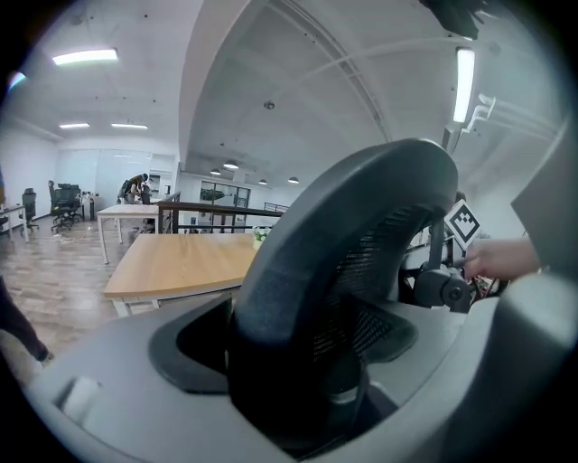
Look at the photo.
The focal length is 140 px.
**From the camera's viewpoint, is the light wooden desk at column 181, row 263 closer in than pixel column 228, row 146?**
yes

